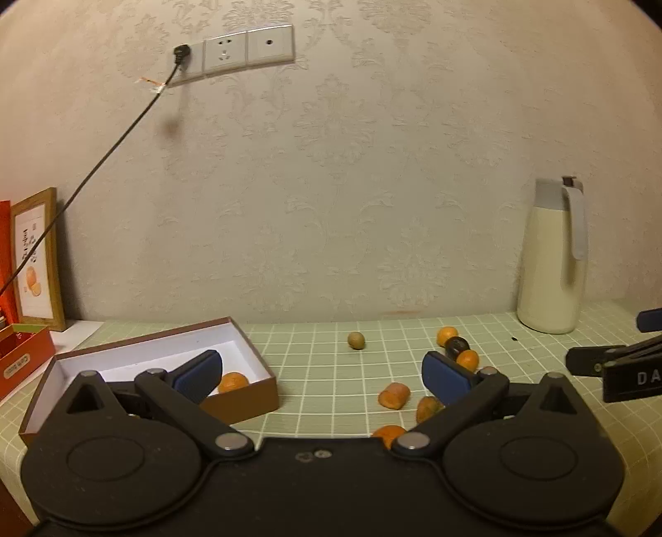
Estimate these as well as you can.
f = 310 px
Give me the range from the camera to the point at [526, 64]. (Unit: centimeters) 41.1 cm
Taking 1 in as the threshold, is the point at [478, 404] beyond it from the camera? yes
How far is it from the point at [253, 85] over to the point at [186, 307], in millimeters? 456 mm
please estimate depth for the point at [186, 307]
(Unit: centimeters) 59.3 cm
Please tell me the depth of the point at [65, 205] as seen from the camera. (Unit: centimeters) 37.0 cm
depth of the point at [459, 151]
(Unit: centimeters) 48.4 cm
